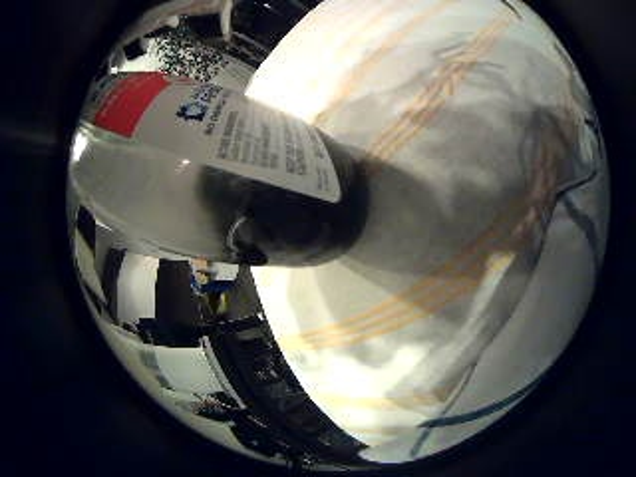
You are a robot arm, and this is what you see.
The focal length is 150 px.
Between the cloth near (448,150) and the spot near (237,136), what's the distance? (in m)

Around 0.08 metres.

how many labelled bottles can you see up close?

There is one labelled bottle up close.

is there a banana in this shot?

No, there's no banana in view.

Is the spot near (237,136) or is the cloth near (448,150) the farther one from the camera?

That's the cloth.

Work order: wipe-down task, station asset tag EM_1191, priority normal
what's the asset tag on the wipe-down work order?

EM_1191

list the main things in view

A clear bottle with a red and white label, a pale cloth with orange stripes, and a cluttered dark background.

